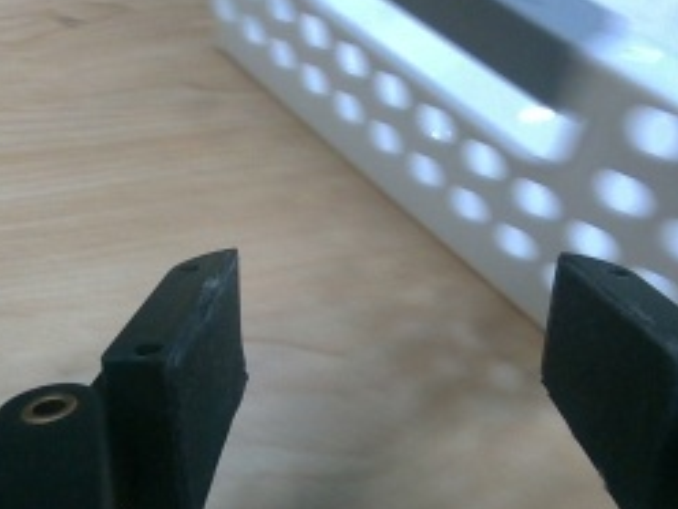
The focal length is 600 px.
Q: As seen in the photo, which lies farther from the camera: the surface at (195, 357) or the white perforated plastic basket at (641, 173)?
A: It would be the white perforated plastic basket at (641, 173).
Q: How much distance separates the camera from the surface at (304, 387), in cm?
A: 14.1 cm.
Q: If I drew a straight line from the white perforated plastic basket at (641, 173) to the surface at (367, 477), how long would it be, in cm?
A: About 8.4 cm, straight-line.
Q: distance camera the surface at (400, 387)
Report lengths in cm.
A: Approximately 14.2 cm.
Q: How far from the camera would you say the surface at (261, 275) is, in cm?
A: Somewhere near 16.0 cm.
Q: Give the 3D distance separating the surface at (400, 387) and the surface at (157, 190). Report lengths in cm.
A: ~9.1 cm
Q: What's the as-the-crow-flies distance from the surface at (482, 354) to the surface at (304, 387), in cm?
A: Straight line: 4.6 cm.
